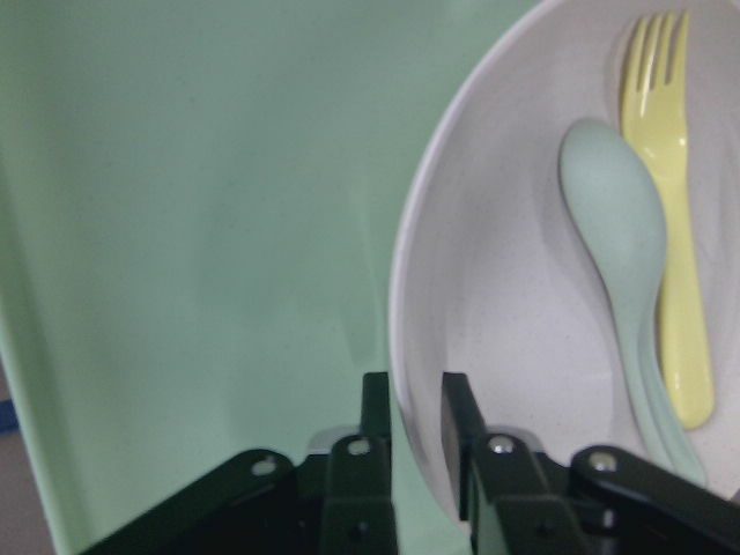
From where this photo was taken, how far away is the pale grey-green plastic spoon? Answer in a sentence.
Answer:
From the lens, the pale grey-green plastic spoon is about 187 mm away.
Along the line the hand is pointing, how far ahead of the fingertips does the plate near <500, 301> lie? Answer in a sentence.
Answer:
The gripper's remaining advance to be level with the plate near <500, 301> is 38 mm.
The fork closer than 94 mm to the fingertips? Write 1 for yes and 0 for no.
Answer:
0
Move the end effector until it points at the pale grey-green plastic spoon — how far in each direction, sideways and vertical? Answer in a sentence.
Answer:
For a straight-on approach to the pale grey-green plastic spoon, shift the end effector 68 mm to the right and 58 mm up.
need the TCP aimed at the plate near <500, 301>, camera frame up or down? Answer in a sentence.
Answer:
For pointing at the plate near <500, 301>, the required shift in the wrist image is up.
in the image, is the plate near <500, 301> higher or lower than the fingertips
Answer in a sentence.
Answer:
In the image, the plate near <500, 301> appears higher than the fingertips.
